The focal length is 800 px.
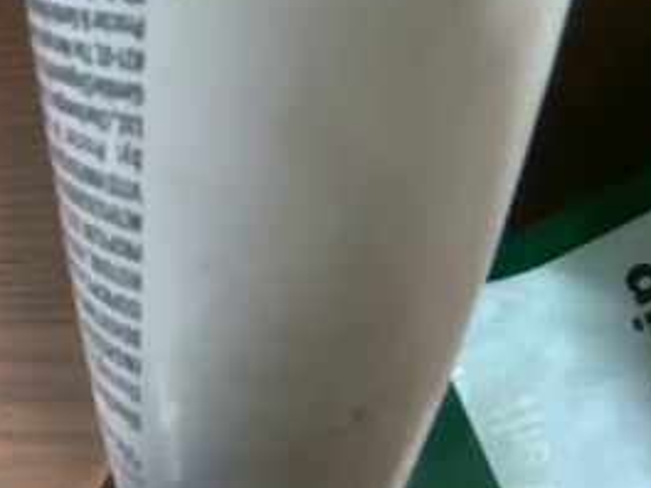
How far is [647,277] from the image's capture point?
0.10 meters

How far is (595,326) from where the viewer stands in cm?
10.5

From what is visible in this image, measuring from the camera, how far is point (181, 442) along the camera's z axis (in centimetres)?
6.6

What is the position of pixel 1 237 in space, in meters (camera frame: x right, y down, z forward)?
(-0.058, -0.001, 0.138)

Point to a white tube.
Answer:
(299, 154)

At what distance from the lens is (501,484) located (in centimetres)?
11.3

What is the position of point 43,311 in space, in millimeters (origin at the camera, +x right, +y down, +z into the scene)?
(-52, 13, 145)

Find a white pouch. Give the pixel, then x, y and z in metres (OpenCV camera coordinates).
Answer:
(644,422), at (0.039, 0.022, 0.105)

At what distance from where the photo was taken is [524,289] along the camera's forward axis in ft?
0.35

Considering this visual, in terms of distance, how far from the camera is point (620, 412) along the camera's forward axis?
0.11 metres

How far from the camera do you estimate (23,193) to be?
13.4cm

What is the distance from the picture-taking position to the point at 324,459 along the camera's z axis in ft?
0.22
